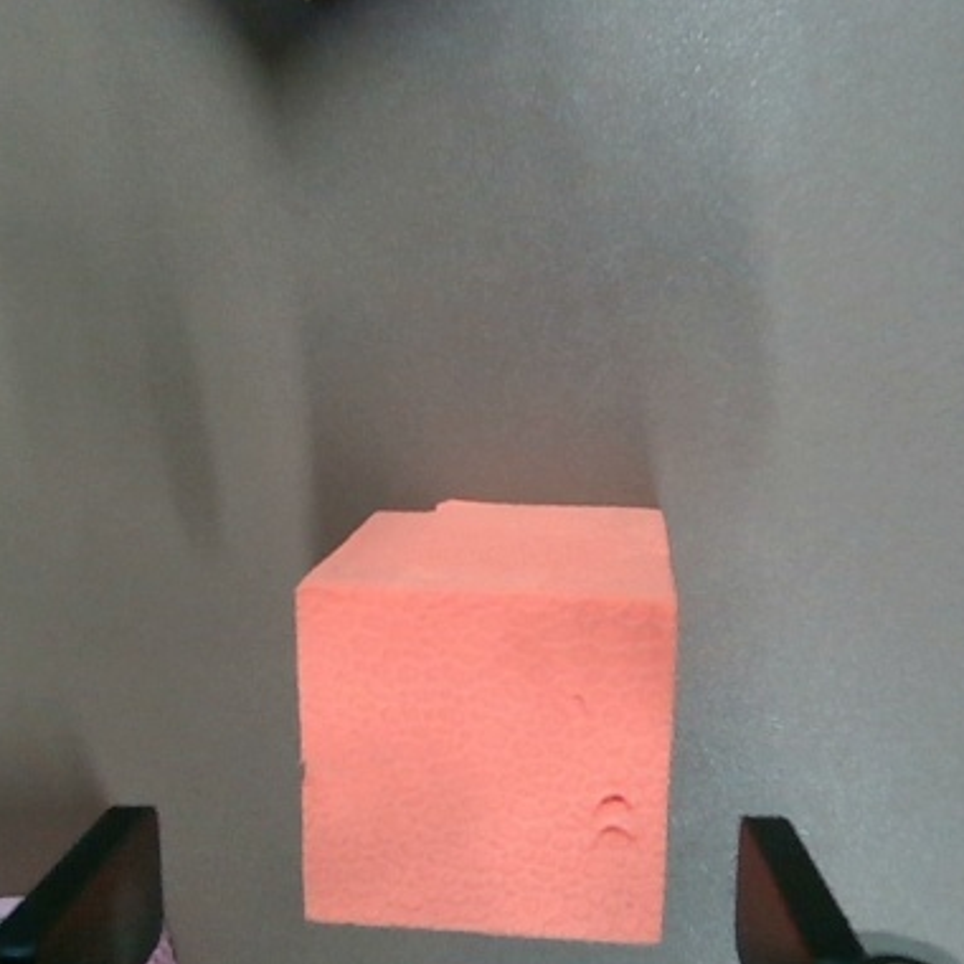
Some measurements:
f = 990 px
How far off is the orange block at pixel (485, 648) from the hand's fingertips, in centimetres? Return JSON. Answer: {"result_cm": 4.1}
